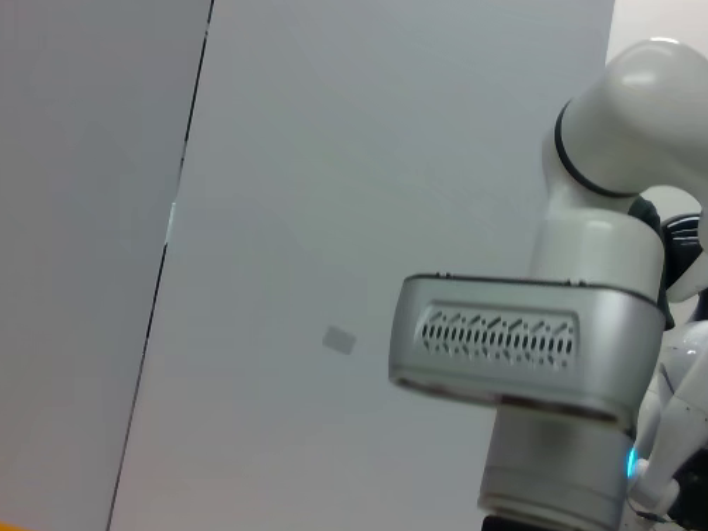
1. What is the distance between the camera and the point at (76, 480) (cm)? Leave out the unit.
77.9
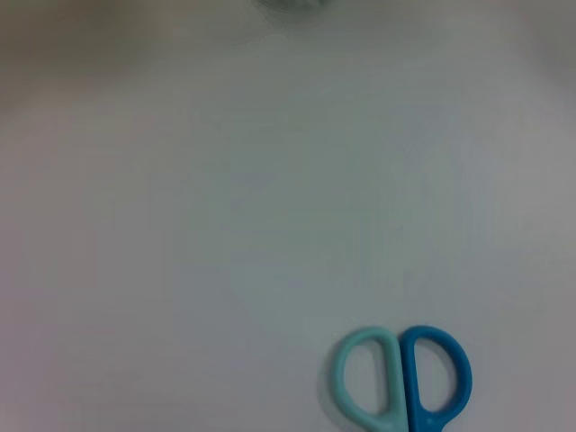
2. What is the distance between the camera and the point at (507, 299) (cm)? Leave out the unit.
22.1
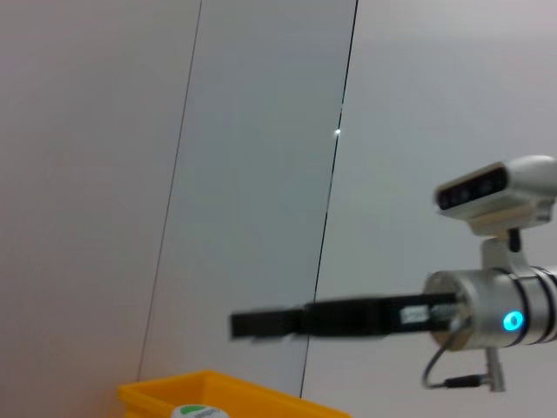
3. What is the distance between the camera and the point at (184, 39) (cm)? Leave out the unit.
58.6
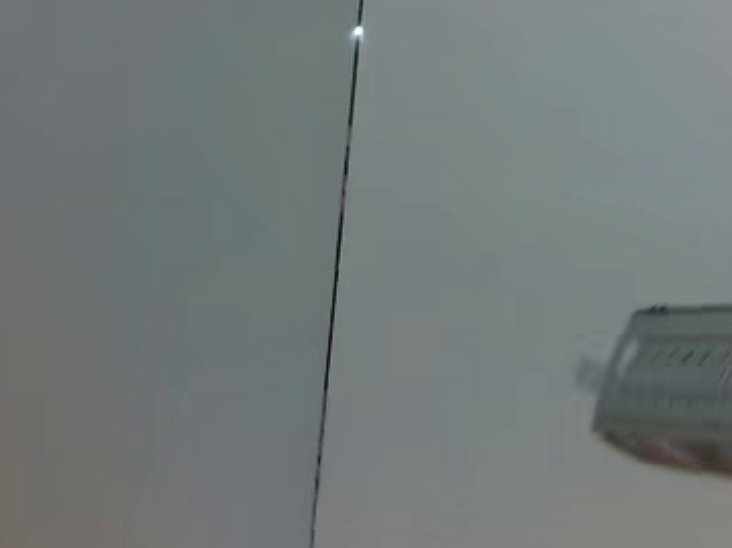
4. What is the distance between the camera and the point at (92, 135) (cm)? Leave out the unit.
64.5
